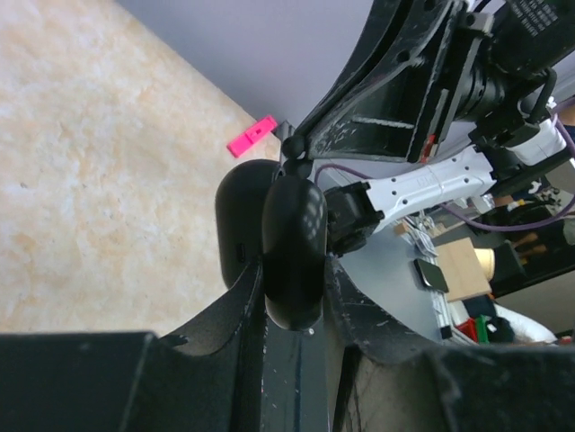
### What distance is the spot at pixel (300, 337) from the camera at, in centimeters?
That's 53.2cm.

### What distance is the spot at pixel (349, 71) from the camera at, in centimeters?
That's 23.6cm.

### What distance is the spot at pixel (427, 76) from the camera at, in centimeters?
That's 23.5cm.

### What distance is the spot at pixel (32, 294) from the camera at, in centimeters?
That's 32.7cm.

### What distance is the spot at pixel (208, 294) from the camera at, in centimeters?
That's 46.2cm.

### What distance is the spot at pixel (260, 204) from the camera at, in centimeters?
That's 14.3cm.

